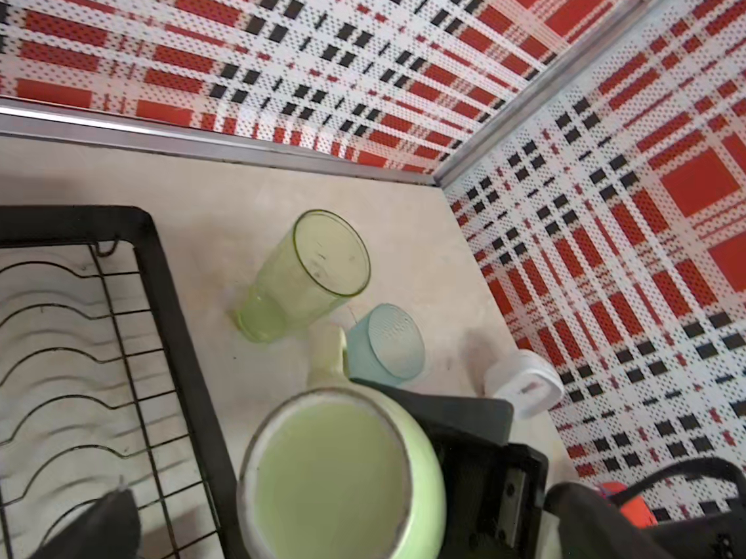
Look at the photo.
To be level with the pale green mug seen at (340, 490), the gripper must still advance 36 millimeters.
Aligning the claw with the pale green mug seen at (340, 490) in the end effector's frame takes 1 millimeter left and 40 millimeters down.
